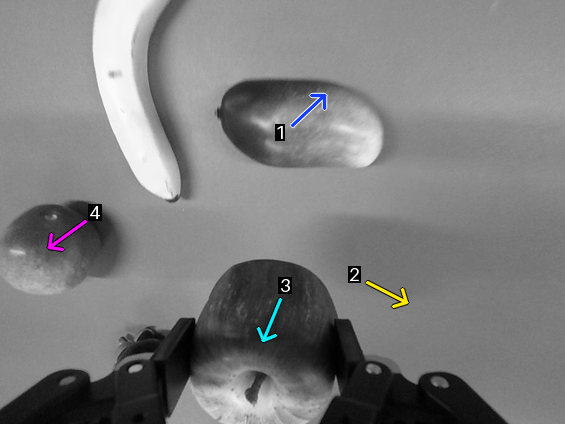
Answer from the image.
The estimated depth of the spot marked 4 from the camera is 27.9 centimeters.
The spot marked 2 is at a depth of 31.3 centimeters.
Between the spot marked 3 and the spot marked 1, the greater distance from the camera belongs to the spot marked 1.
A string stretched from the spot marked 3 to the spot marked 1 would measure 16.7 centimeters.
